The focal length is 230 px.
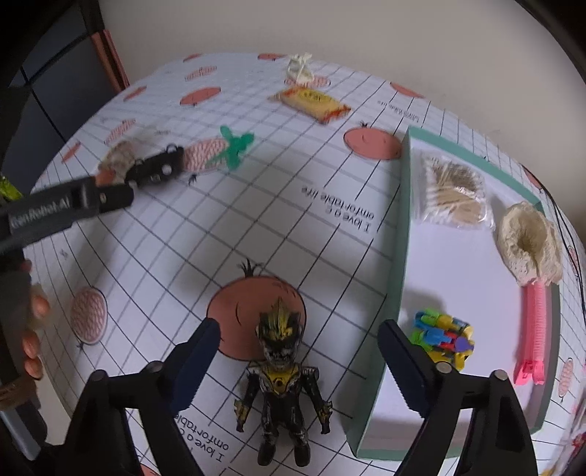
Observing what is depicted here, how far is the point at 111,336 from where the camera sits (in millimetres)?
142

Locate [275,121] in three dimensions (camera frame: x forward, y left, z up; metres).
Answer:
(0.234, 0.026, 0.164)

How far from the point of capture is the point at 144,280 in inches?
6.38

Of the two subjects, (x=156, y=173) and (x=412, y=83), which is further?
(x=412, y=83)

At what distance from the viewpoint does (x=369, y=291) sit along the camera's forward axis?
158mm

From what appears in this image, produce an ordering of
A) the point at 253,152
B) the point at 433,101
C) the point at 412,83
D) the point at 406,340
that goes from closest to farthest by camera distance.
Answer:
the point at 406,340 < the point at 253,152 < the point at 433,101 < the point at 412,83

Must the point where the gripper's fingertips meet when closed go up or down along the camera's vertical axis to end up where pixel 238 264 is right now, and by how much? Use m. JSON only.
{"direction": "up", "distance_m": 0.032}

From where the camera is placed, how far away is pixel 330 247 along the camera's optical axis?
17.1cm

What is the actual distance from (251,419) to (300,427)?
41 millimetres

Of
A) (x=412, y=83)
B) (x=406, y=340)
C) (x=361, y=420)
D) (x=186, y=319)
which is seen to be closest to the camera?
(x=406, y=340)

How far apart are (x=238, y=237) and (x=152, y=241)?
0.279 feet

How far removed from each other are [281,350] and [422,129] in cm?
25.0

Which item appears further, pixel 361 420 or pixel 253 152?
pixel 253 152

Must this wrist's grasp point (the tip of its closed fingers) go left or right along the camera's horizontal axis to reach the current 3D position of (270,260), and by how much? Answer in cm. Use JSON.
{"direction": "left", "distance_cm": 2.1}

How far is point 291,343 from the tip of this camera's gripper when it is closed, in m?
0.018

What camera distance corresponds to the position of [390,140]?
22.2 cm

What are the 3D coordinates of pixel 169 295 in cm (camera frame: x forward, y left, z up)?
(15.8, 10.2, -3.0)

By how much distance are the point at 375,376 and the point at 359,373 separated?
0.065ft

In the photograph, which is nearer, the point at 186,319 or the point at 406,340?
the point at 406,340

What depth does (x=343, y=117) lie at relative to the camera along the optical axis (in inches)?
9.35

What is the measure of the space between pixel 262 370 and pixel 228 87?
0.397 metres

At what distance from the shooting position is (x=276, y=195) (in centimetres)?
19.0

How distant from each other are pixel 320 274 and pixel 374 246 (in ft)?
0.165

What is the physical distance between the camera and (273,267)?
166mm

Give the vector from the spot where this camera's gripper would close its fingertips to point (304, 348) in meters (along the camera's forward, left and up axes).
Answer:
(0.015, -0.004, -0.025)

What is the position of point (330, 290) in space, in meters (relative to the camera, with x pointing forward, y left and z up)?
(0.159, -0.024, -0.023)

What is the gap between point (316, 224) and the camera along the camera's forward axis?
0.587ft
